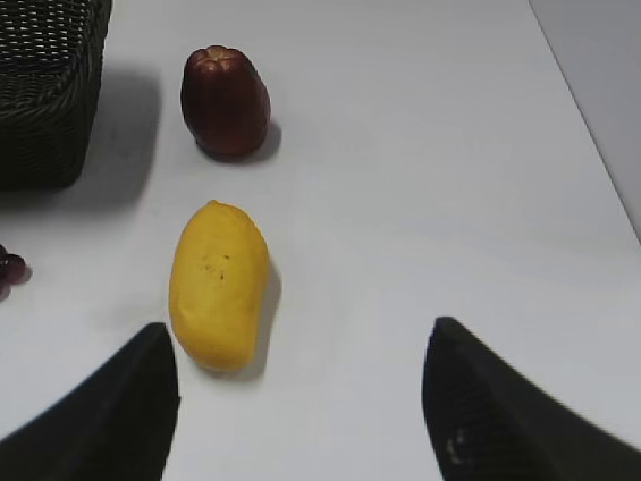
**Question:** If the end effector travels 12 in straight along where it's pointed, does it stop short of the mango at (x=218, y=284)?
[A] Yes [B] No
**Answer:** [B]

**Question:** How far is the dark red fruit at (x=225, y=100) in front of your fingers, counting only the direction they point?
[A] 27.5 in [B] 52.9 in [C] 14.3 in
**Answer:** [C]

**Question:** Determine if the dark red fruit at (x=225, y=100) is positioned left of the end effector.
[A] Yes [B] No
**Answer:** [A]

**Question:** How far must the arm move sideways so the gripper is aligned with the mango at (x=218, y=284)?
[A] left 2.0 in [B] right 2.0 in
**Answer:** [A]

